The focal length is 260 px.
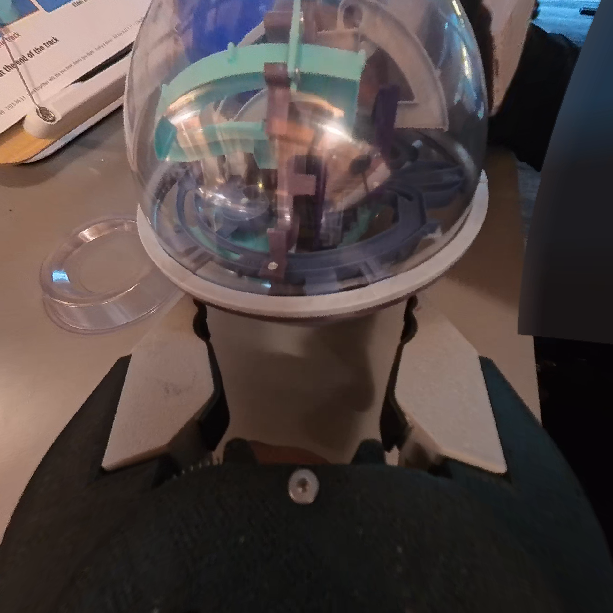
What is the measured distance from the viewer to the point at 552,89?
22.7 cm

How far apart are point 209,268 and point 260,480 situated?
0.06 m

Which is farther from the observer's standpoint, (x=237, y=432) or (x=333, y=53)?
(x=237, y=432)

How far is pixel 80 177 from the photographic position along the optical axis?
26.9 centimetres

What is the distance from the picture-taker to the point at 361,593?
0.04 meters

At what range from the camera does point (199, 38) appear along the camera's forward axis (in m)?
0.07

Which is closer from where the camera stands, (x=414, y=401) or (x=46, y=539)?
(x=46, y=539)

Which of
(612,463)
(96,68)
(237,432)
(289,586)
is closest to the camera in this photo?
(289,586)

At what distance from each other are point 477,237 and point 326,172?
0.664 ft

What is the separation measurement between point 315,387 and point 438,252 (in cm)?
11.1

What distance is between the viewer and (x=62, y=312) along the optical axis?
191 mm

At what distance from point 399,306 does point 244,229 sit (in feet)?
0.47

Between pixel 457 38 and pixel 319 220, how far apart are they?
0.07 meters

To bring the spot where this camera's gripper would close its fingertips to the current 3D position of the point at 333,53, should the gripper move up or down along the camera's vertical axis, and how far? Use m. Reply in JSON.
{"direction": "up", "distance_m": 0.050}

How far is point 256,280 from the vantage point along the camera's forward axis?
0.269ft

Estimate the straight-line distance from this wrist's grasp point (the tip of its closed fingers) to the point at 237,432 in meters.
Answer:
0.10

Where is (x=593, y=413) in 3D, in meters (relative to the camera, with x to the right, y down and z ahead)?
(0.271, 0.101, 0.243)

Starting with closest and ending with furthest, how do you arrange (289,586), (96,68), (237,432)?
1. (289,586)
2. (237,432)
3. (96,68)

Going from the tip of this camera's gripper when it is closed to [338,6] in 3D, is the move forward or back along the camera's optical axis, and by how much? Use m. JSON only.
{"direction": "back", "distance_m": 0.084}

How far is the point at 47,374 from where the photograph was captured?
172 mm

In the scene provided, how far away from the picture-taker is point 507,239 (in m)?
0.22

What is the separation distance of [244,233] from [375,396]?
0.424ft

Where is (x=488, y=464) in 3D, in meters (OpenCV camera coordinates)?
(0.040, 0.035, 0.057)

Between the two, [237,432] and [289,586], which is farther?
[237,432]

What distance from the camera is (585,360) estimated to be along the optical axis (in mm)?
256

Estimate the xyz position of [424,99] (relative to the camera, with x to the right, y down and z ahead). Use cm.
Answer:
(3.4, -6.0, 7.5)

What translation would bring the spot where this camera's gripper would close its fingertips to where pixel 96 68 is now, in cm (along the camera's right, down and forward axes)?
(-21.4, -22.7, 11.0)
